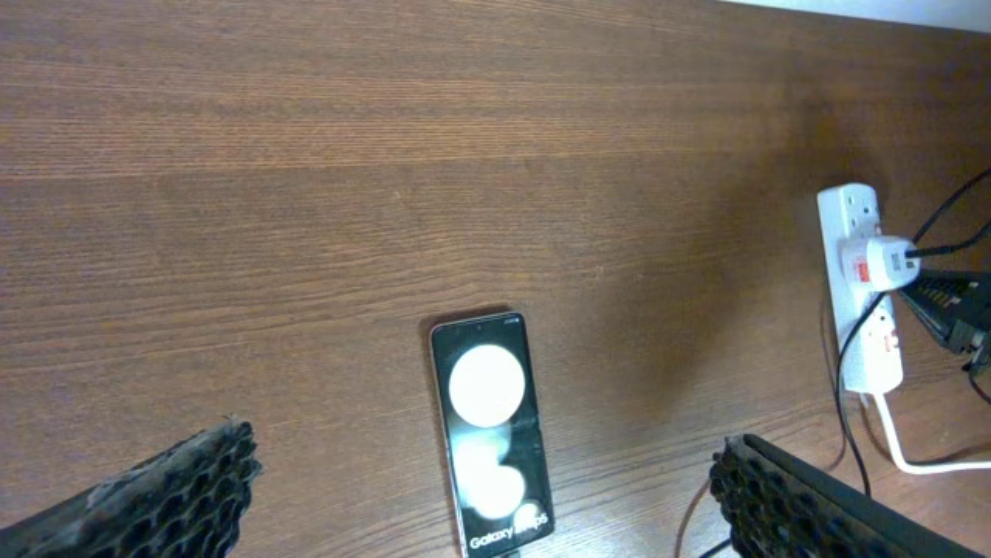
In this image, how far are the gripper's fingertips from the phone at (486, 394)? 26.0 centimetres in a straight line.
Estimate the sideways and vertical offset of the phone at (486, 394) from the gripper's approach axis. It's 0.6 centimetres to the left and 15.4 centimetres down in the gripper's frame.
